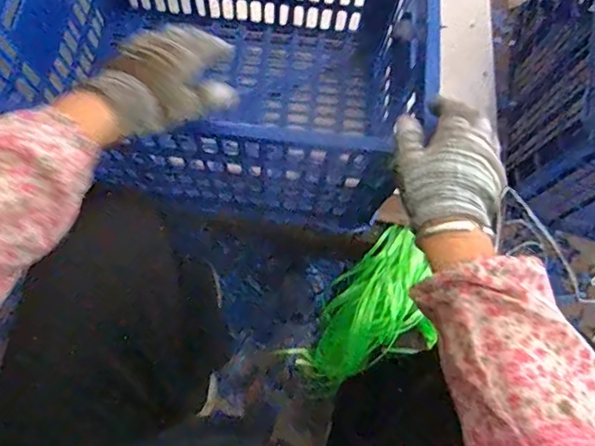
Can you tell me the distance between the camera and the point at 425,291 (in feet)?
1.230

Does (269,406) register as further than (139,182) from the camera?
Yes

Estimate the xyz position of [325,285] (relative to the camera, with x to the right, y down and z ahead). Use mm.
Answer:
(43, 98, 839)

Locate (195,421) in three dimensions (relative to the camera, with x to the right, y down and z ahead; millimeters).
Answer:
(-157, 294, 784)

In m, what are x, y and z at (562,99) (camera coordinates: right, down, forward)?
(0.408, -0.194, 0.779)

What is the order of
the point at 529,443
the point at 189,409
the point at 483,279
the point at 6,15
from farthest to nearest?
the point at 189,409
the point at 6,15
the point at 483,279
the point at 529,443

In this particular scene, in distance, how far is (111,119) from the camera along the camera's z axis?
14.18 inches

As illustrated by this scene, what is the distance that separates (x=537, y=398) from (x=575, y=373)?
0.049 m

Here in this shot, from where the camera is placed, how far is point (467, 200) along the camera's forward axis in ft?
1.244

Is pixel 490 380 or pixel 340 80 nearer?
pixel 490 380

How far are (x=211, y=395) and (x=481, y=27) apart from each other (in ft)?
2.515

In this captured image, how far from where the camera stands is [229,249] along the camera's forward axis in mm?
815

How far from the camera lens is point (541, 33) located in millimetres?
921

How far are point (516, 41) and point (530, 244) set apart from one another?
42.4 cm

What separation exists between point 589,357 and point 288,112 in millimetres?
559

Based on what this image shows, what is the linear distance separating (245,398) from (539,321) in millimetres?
561

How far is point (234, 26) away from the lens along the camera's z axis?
815 millimetres

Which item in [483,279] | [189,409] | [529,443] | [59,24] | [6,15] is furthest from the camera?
[189,409]

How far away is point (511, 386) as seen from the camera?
1.055ft

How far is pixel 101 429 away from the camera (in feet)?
2.398

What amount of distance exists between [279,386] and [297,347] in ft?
0.209

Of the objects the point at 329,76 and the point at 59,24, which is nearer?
the point at 59,24

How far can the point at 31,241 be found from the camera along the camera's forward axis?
0.346 meters
